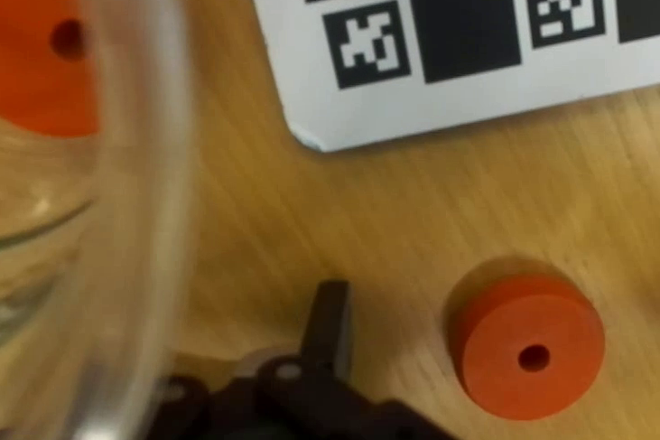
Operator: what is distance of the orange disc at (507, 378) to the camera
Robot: 16.2 cm
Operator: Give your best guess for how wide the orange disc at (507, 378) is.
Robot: 3.7 cm
